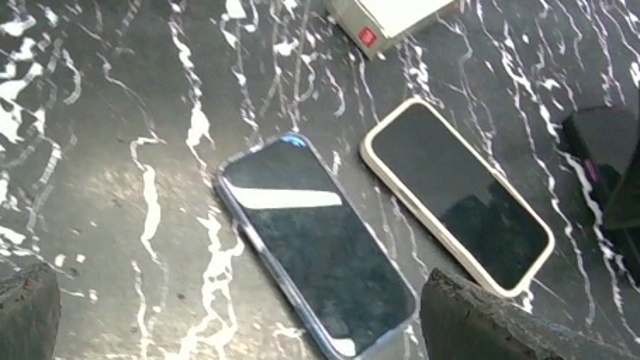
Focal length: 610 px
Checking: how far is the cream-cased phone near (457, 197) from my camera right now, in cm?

About 43.1 centimeters

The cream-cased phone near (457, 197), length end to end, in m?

About 0.150 meters

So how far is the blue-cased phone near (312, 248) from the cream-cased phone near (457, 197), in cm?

About 12.2 centimeters

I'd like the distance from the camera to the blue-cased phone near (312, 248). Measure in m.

About 0.386 meters

